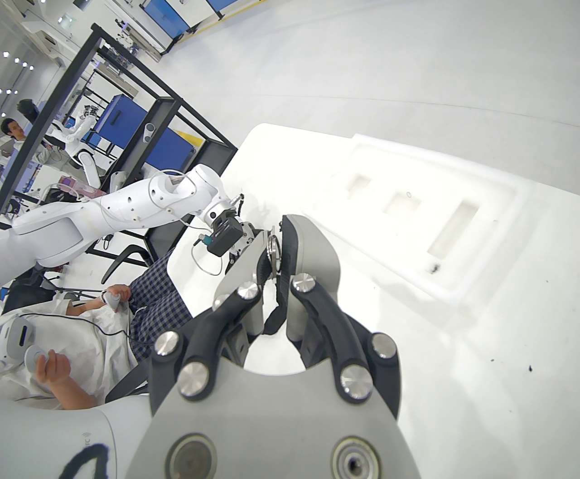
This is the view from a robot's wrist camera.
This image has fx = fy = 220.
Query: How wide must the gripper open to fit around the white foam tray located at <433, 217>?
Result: 21.1 centimeters
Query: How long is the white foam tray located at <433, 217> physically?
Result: 30.2 centimeters
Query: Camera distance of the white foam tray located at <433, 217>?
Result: 33.3 centimeters
